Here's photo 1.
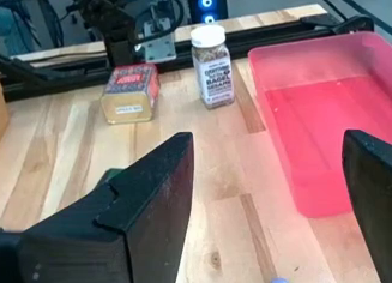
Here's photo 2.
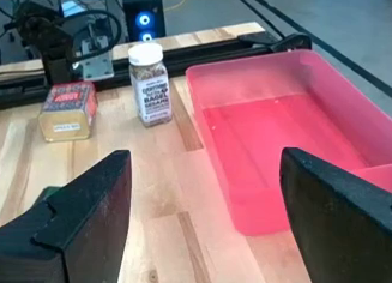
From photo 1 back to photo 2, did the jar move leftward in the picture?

yes

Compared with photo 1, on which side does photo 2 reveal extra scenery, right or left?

right

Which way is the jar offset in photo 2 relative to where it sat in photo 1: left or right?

left

